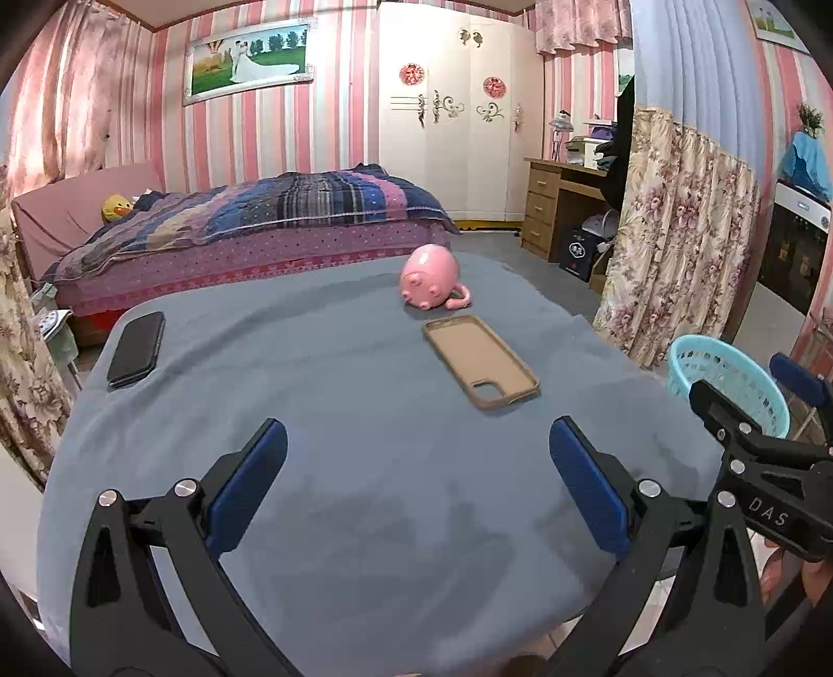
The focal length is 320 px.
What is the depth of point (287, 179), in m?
2.015
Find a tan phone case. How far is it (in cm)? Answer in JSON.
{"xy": [467, 344], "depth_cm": 37.1}
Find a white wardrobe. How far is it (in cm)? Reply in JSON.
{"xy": [452, 137], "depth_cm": 238.1}
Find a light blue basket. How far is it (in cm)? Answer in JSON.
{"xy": [690, 349], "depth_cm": 38.7}
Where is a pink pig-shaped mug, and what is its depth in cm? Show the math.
Position in the image: (429, 276)
Edge pixels: (400, 277), (458, 276)
Size in the image = sqrt((458 - 400)^2 + (277 - 276)^2) = 58 px
Physical size: about 8.3 cm
Distance = focal length * physical size / size in the image = 320 * 8.3 / 58 = 45.8 cm
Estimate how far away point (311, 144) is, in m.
2.610
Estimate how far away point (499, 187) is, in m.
2.720
